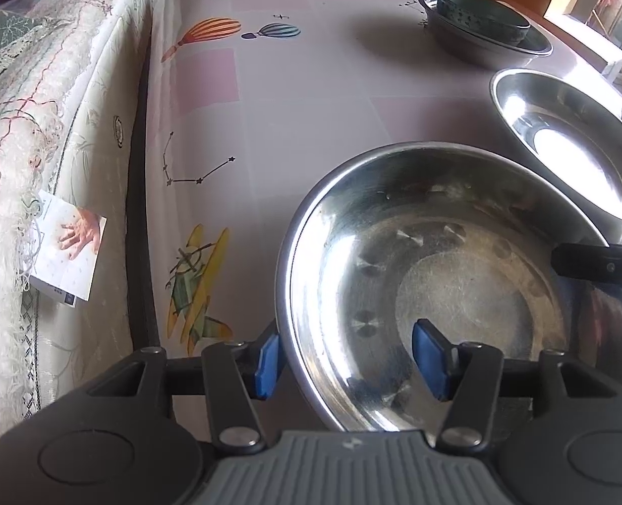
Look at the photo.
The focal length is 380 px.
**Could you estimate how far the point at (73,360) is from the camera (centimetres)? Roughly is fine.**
Depth: 21 centimetres.

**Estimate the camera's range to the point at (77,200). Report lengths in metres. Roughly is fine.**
The point at (77,200) sits about 0.27 metres away.

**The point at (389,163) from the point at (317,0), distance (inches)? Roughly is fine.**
Roughly 15 inches in a straight line.

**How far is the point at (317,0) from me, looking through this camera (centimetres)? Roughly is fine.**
That's 41 centimetres.

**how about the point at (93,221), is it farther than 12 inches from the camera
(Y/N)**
N

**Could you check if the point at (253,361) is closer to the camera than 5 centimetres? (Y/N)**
N

